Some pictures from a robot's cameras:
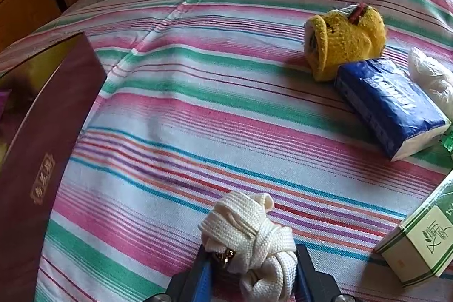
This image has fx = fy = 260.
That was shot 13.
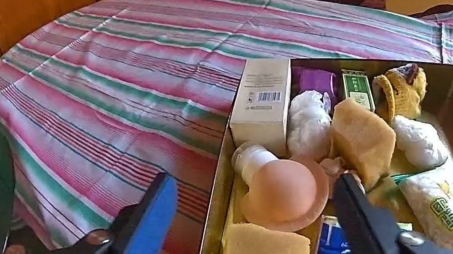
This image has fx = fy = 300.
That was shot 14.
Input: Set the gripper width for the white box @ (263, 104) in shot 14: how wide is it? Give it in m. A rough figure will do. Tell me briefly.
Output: That'd be about 0.05 m.
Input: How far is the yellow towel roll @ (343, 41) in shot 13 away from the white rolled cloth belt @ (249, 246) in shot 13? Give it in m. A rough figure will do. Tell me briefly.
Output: Somewhere around 0.16 m.
